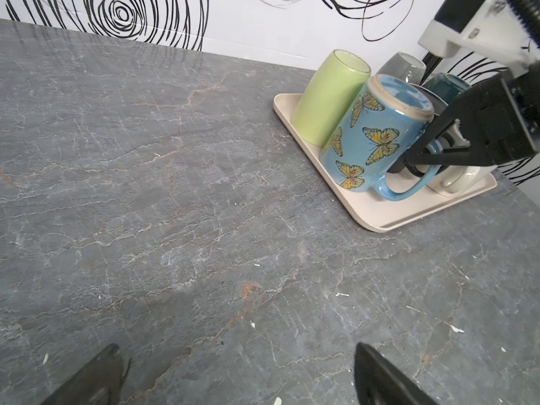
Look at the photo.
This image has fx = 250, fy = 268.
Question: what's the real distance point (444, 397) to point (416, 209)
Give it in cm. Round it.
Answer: 23 centimetres

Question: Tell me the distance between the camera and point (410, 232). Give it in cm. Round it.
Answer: 36 centimetres

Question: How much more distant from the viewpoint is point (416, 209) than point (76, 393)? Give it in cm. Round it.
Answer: 33 centimetres

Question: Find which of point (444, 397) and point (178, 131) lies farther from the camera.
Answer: point (178, 131)

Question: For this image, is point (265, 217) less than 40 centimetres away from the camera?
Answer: yes

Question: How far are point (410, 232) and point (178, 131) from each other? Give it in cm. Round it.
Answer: 34 centimetres

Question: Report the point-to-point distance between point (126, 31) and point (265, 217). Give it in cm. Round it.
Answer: 43 centimetres

